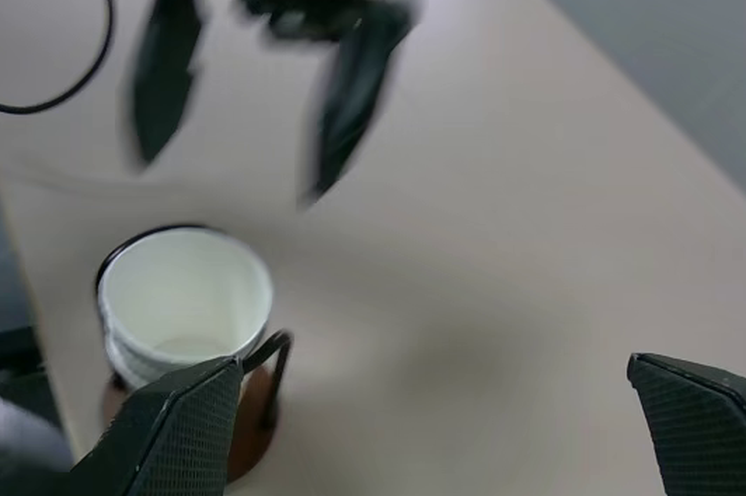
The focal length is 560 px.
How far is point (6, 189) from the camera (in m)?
0.395
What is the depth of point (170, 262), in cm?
26.5
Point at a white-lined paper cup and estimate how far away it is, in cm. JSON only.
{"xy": [161, 279], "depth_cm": 26.4}
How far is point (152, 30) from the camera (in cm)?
21.9
